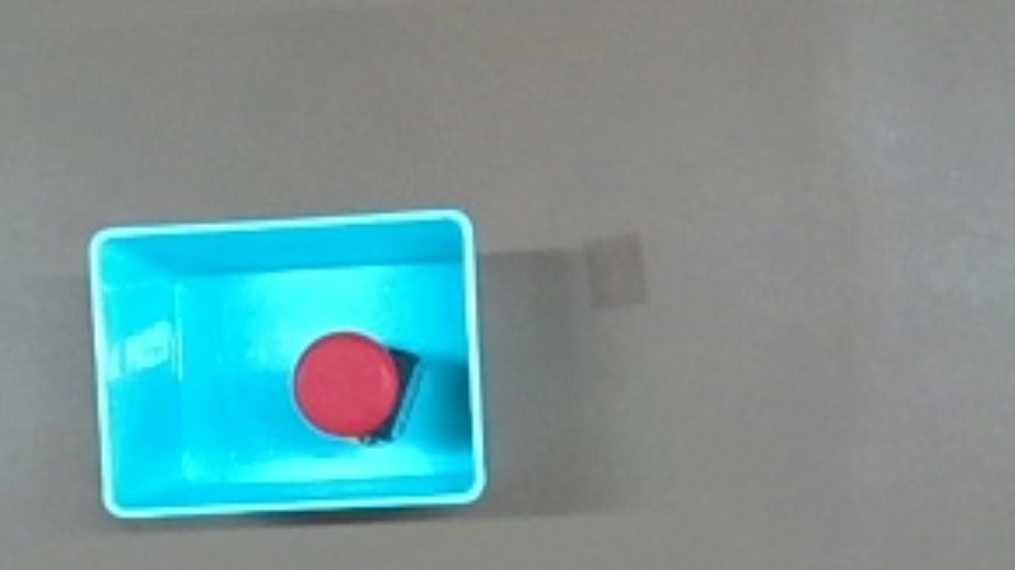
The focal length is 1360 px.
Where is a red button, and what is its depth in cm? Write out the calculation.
Pixel: (348, 372)
Edge pixels: (295, 386), (400, 386)
Size in the image = 400 − 295 = 105 px
Real size ≈ 3.8 cm
Depth = focal length × real size ÷ size in the image = 1360 × 3.8 ÷ 105 = 49.2 cm
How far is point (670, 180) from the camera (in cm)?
56.1
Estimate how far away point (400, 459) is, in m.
0.571
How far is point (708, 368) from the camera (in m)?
0.564
